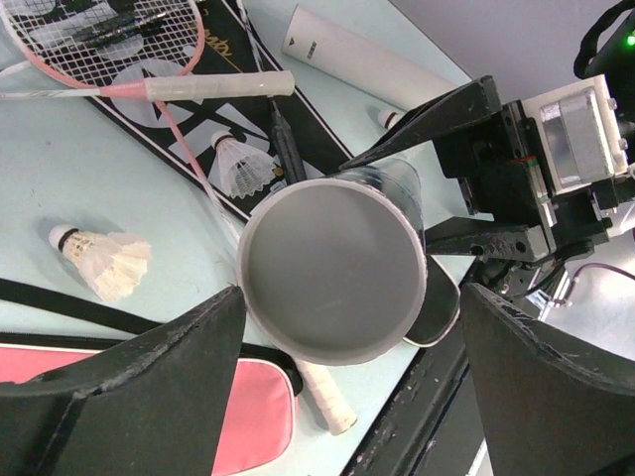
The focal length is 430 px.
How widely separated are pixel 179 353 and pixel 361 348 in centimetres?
6.9

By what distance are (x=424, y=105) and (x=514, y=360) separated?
0.228 m

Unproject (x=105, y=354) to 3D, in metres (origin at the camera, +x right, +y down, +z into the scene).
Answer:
(-0.042, 0.023, 0.089)

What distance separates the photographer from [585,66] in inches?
10.87

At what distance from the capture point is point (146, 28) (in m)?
0.537

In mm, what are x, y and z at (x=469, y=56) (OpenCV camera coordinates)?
(289, -346, 782)

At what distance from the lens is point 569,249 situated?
50.0cm

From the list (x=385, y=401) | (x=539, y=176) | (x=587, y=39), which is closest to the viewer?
(x=539, y=176)

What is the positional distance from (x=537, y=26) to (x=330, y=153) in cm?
44.9

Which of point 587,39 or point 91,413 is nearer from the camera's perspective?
point 91,413

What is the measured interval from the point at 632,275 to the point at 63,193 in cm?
84.0

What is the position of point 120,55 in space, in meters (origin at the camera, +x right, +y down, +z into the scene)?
(-0.230, -0.216, 0.523)

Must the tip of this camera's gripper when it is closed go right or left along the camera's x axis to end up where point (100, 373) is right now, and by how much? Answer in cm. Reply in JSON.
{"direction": "left", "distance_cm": 4.9}

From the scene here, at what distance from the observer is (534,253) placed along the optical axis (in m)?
0.245

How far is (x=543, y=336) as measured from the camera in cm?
8.9

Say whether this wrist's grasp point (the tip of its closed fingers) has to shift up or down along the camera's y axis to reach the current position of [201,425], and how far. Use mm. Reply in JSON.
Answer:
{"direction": "down", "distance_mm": 29}

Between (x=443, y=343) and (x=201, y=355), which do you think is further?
(x=443, y=343)

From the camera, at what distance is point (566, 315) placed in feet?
1.956

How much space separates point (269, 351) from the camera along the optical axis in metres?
0.451

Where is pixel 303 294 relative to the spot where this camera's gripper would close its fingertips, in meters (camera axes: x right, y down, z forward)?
(-0.017, 0.002, 0.004)

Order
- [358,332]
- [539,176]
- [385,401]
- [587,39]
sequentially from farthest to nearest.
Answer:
[385,401], [587,39], [539,176], [358,332]

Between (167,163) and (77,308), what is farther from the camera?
(167,163)

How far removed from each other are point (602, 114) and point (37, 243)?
1.548 feet

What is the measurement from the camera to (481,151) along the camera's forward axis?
0.285 meters

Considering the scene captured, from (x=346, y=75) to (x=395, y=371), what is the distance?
1.337ft

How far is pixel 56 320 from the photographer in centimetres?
41.1

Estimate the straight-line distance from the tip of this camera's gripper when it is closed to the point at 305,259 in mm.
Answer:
19
